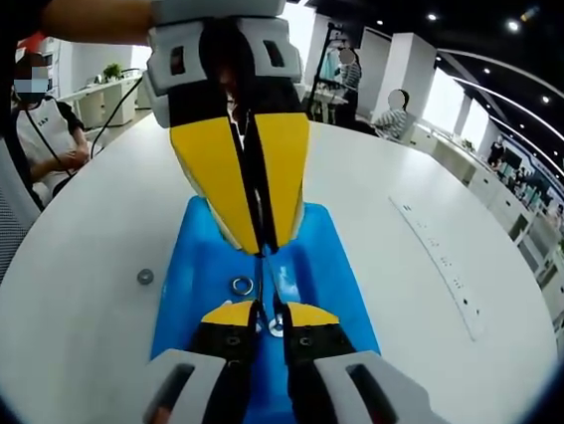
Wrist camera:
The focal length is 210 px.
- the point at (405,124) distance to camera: 1777 mm.
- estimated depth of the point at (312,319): 86 mm.
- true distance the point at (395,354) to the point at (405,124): 2269 mm.
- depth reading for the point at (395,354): 135 mm.
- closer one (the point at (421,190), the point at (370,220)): The point at (370,220).
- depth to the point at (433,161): 746 mm.
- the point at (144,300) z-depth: 135 mm.
